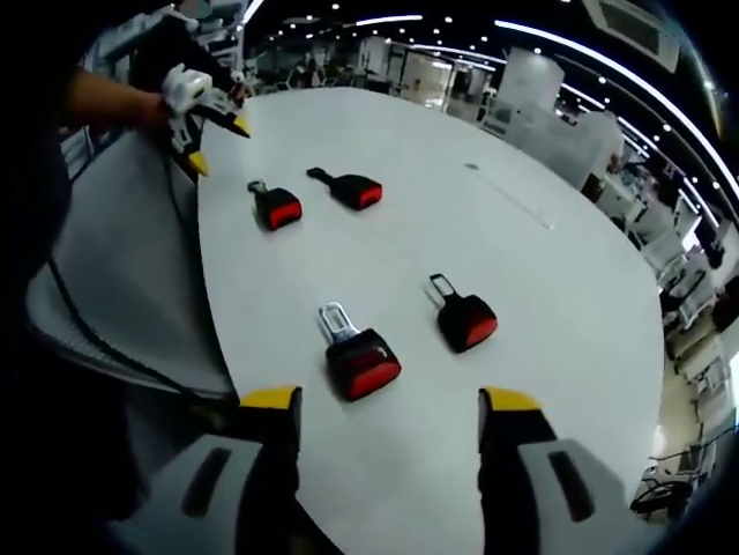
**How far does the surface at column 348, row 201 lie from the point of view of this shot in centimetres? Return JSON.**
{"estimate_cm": 33.9}

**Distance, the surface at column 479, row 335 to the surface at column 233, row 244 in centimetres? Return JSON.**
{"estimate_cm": 30.1}

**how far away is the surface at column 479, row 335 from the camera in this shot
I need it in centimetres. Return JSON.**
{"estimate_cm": 21.2}

